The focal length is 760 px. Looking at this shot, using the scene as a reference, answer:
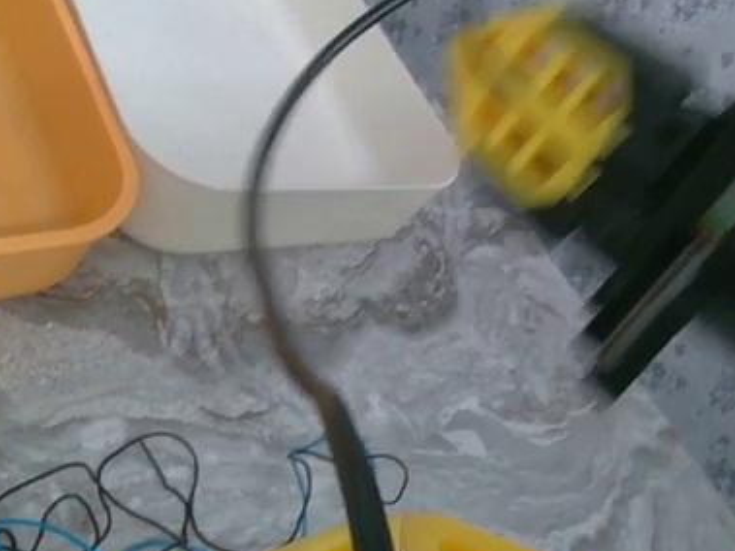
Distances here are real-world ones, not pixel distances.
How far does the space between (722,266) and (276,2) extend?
583mm

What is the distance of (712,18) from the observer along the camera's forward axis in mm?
631

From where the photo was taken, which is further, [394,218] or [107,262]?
[394,218]

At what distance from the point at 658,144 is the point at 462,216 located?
0.48m

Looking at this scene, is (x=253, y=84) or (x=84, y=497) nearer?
(x=84, y=497)

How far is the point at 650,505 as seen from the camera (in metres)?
0.56

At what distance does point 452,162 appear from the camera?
54.7cm

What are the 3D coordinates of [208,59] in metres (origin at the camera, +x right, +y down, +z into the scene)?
(-0.123, -0.168, 0.591)

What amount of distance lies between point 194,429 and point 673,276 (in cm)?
28.6

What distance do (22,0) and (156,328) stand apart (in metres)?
0.21

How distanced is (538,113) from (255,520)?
0.905 feet

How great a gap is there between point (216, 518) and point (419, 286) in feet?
0.82

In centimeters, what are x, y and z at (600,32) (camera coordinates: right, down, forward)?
(5.9, -6.1, 18.9)

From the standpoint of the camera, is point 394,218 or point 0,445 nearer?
point 0,445

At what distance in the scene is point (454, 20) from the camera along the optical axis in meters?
0.81

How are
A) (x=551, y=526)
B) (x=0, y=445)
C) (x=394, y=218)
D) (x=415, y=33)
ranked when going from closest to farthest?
1. (x=0, y=445)
2. (x=551, y=526)
3. (x=394, y=218)
4. (x=415, y=33)

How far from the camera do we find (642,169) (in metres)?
0.18

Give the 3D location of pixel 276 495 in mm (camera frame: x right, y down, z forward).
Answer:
(-48, 117, 405)

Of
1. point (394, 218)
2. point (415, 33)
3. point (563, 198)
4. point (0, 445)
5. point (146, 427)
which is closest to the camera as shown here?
point (563, 198)

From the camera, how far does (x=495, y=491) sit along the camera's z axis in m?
0.49

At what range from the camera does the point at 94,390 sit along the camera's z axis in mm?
386

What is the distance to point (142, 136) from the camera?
502 millimetres

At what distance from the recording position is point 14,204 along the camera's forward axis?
1.370ft
